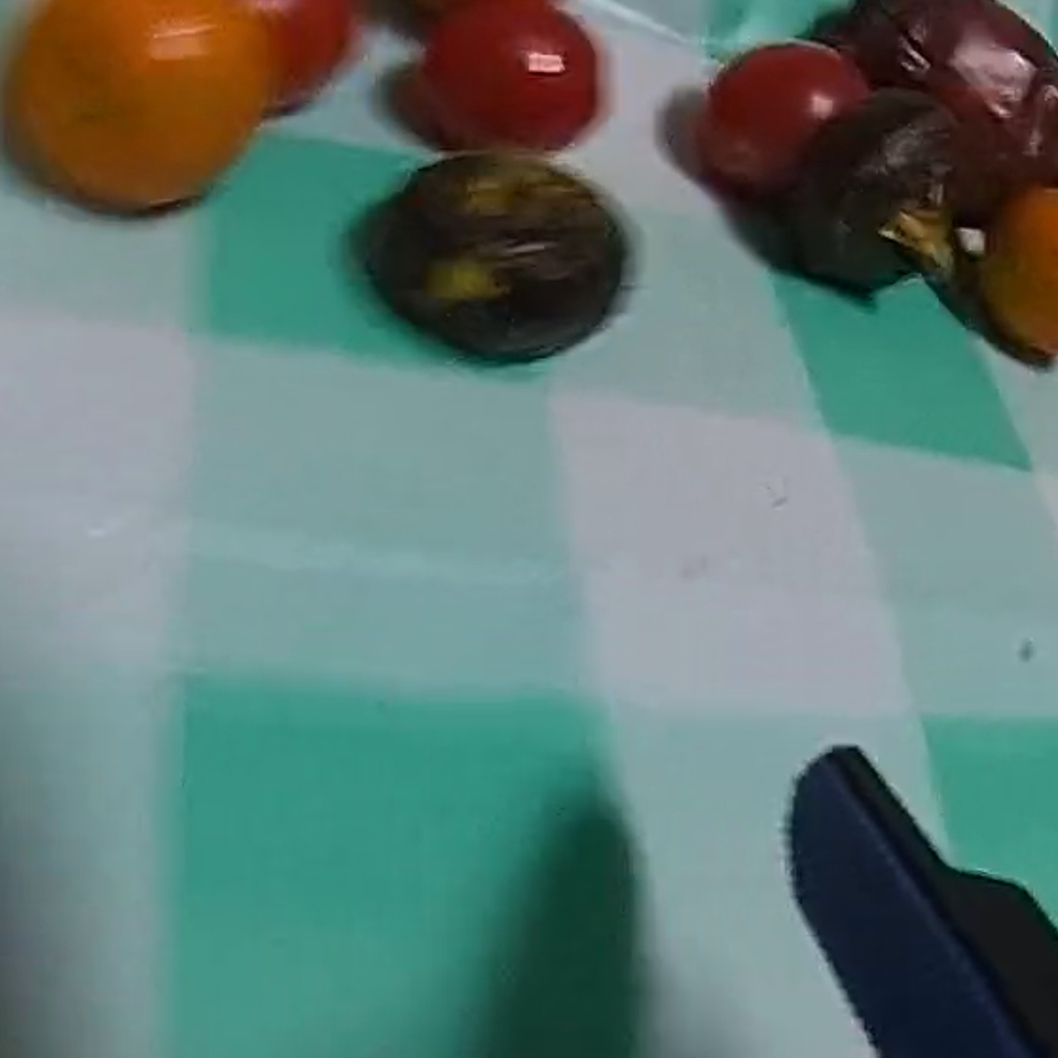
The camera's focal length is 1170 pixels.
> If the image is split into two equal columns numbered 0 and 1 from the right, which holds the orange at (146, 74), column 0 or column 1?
column 1
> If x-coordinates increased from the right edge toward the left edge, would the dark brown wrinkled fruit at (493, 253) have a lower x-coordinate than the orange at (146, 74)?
yes
